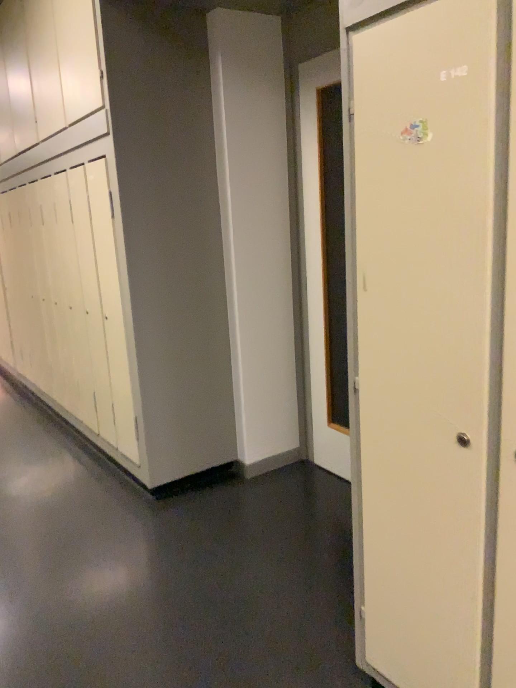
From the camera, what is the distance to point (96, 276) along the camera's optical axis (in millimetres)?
3160

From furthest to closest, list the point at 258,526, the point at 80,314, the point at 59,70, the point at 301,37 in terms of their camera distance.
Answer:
the point at 80,314, the point at 59,70, the point at 301,37, the point at 258,526

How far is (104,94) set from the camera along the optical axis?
2695 mm

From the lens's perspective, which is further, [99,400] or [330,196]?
[99,400]

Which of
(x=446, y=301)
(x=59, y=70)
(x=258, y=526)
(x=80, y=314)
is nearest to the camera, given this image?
(x=446, y=301)

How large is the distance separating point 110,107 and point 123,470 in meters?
1.99

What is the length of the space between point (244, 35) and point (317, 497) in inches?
93.7

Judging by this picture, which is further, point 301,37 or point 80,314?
point 80,314

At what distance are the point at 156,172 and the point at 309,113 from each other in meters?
0.82

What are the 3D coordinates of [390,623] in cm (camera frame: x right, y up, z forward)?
(36, -78, 157)

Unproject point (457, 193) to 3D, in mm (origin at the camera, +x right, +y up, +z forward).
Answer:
(411, 294, 1180)

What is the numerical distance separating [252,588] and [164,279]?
1488 mm

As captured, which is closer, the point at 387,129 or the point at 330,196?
the point at 387,129

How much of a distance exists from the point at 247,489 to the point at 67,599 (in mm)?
1118

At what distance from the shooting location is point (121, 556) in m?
2.52

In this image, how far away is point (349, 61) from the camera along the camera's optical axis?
54.1 inches

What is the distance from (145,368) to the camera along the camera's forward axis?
9.43 ft

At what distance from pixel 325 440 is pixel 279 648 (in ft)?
4.47

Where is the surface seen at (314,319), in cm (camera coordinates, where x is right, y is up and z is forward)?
(32, 9, 315)

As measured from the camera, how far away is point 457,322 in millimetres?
1233

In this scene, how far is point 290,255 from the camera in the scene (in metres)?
3.17

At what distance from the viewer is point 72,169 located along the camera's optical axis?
10.6ft

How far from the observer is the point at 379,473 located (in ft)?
4.95
